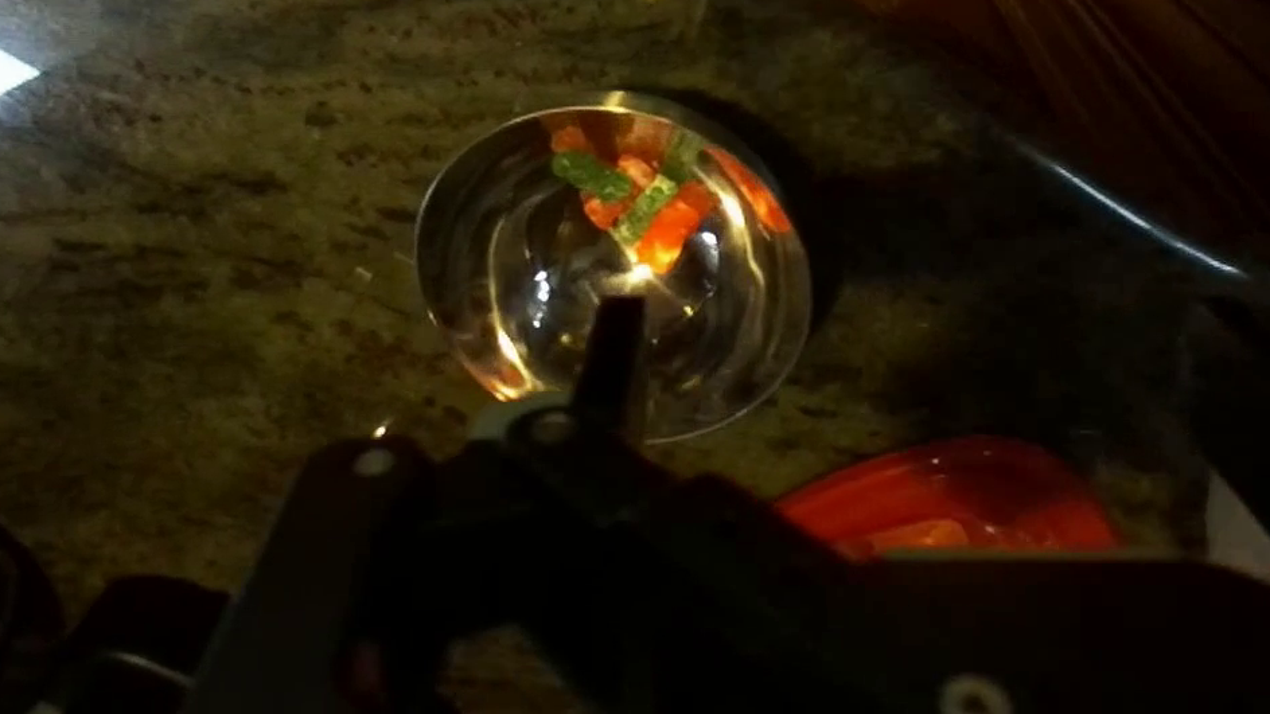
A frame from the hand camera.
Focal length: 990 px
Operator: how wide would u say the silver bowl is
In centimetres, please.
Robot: 11.7 cm
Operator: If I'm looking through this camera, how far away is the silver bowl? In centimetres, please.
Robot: 32.6 cm
